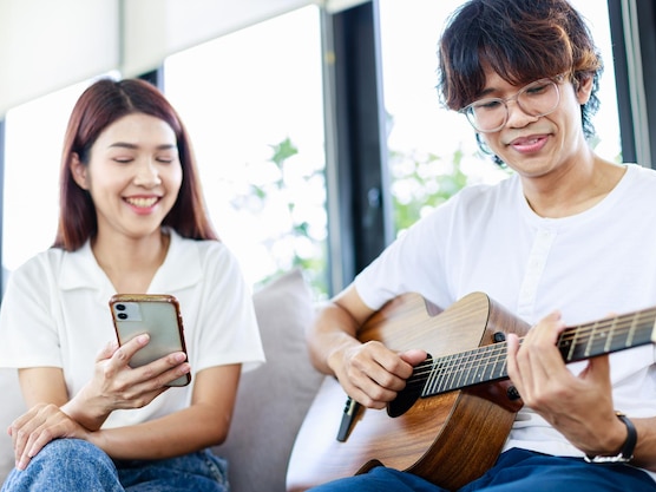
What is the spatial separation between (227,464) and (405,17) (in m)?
1.64

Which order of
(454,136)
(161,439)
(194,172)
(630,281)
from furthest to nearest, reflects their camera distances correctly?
(454,136) → (194,172) → (161,439) → (630,281)

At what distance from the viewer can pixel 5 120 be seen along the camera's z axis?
162 inches

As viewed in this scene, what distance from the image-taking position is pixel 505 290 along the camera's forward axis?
5.04 ft

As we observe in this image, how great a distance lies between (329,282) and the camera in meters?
3.06

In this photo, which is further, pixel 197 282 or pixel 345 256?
pixel 345 256

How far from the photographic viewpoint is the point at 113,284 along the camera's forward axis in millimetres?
1940

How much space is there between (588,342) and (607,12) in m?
1.27

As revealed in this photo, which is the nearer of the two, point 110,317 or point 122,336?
point 122,336

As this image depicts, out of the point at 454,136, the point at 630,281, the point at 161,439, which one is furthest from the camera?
the point at 454,136

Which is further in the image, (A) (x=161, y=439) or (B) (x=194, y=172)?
(B) (x=194, y=172)

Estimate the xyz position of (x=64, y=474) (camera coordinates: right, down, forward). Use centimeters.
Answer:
(-42, 36, 135)

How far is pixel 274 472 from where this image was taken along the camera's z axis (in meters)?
1.98

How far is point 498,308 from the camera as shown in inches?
56.2

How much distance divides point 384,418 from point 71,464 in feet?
1.90

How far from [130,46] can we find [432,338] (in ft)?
8.64

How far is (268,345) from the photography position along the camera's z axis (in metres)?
2.14

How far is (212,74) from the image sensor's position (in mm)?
3523

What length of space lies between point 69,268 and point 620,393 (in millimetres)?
1223

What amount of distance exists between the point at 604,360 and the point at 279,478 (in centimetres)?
106

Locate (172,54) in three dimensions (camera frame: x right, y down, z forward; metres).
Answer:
(-0.65, -0.80, 3.56)

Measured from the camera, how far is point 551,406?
3.77ft

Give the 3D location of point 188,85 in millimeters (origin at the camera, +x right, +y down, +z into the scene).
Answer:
(-595, -683, 3626)
